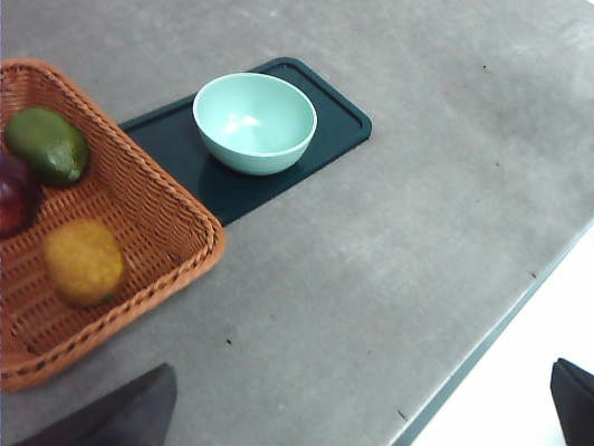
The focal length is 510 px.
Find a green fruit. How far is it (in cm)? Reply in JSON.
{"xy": [48, 144], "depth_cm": 43.5}
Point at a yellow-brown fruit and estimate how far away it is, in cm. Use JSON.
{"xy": [84, 261], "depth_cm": 38.6}
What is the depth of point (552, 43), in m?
0.835
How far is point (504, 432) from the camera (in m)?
0.440
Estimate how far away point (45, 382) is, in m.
0.383
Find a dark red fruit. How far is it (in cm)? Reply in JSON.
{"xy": [13, 196], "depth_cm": 40.5}
